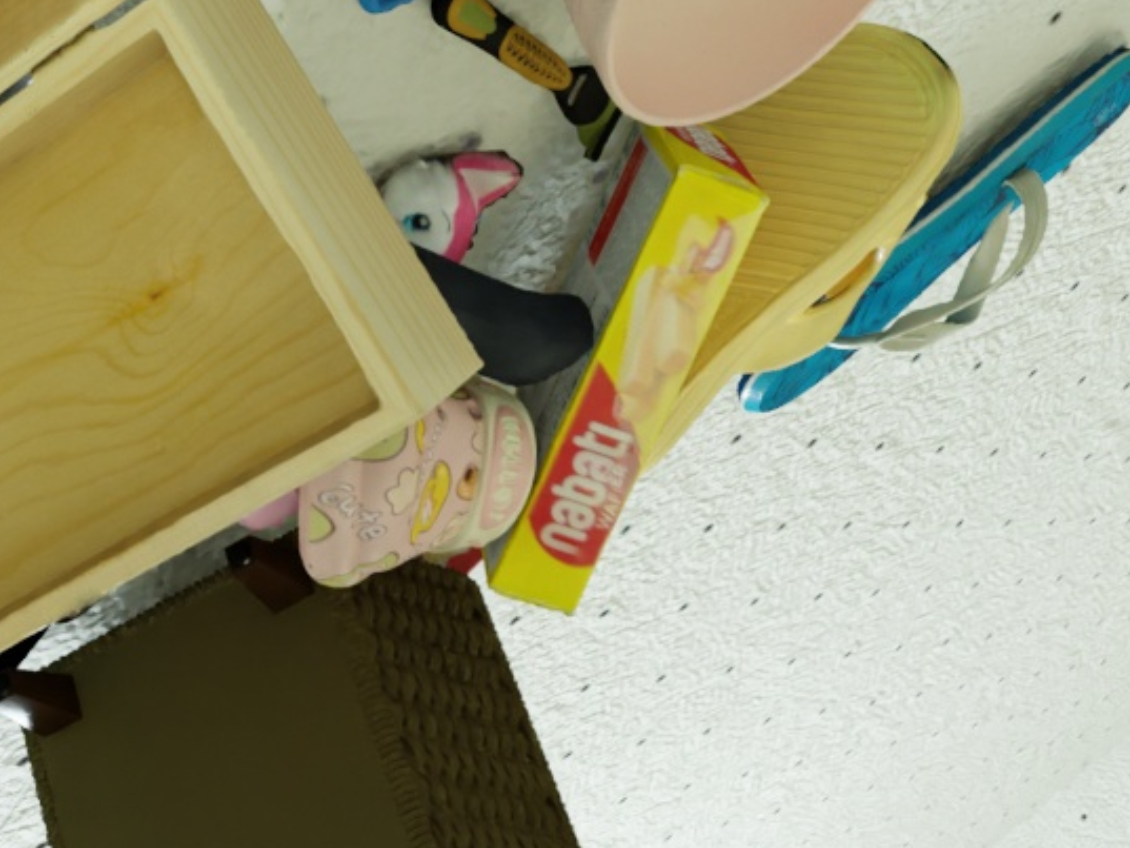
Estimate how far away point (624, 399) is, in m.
0.791
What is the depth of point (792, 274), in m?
0.830
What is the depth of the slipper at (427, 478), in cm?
78.9
